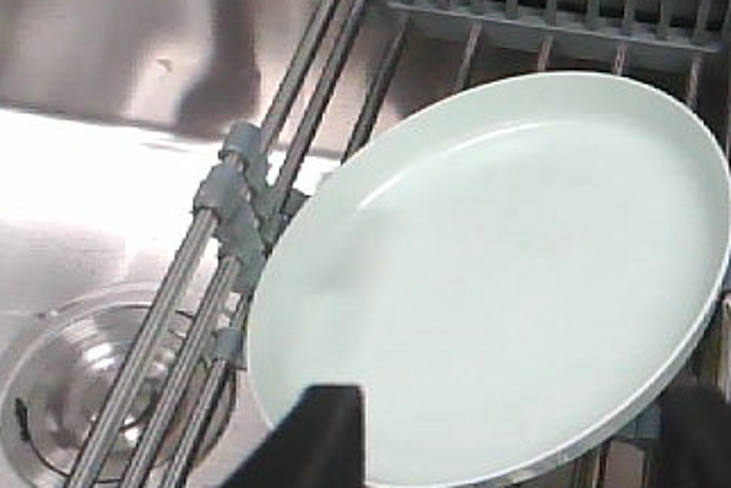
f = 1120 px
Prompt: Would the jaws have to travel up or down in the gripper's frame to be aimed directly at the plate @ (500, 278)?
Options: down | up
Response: down

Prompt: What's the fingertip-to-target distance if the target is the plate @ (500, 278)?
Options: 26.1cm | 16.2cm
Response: 26.1cm

